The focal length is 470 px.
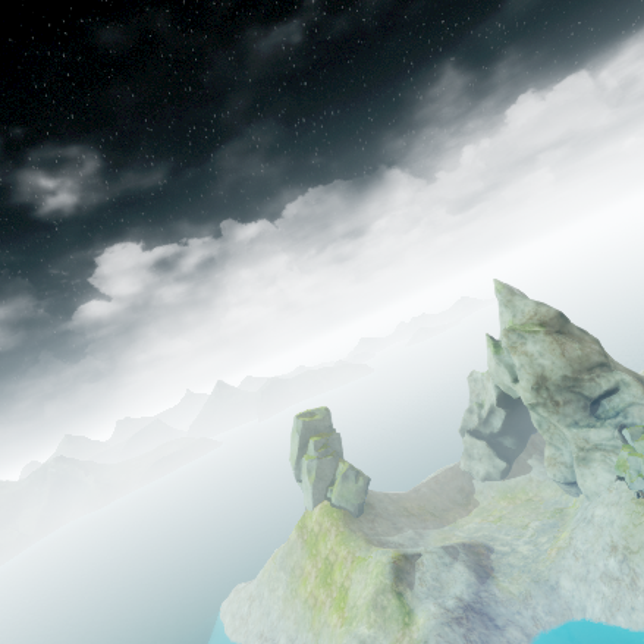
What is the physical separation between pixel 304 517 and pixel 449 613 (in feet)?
99.0

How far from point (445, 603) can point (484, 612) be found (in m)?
4.08

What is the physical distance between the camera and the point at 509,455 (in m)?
83.1

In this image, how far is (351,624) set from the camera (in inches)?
2417

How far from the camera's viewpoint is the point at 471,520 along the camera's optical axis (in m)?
77.8

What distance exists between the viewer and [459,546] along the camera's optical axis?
65.4 meters

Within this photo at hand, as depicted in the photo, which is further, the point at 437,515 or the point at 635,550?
the point at 437,515

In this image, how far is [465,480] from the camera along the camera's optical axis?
85336 mm

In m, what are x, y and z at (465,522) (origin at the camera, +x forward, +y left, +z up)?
(77.60, -21.36, -30.04)

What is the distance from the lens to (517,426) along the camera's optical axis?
8523 cm

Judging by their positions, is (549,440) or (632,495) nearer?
(632,495)

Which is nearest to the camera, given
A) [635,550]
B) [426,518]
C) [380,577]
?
[635,550]

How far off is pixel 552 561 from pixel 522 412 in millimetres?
29348

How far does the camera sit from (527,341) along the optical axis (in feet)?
227

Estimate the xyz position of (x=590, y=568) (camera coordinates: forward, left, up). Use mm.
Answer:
(55660, -27990, -25606)

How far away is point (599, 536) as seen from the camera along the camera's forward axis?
57.1 m

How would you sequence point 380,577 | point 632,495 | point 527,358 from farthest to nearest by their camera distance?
point 527,358 → point 380,577 → point 632,495

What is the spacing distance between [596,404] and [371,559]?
3615cm

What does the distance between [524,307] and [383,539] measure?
39558 mm

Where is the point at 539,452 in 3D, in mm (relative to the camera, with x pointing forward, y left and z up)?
(83354, -35057, -20799)

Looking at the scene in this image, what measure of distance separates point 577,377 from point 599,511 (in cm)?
1628

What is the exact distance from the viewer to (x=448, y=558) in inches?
2498

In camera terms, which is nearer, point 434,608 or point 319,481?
point 434,608
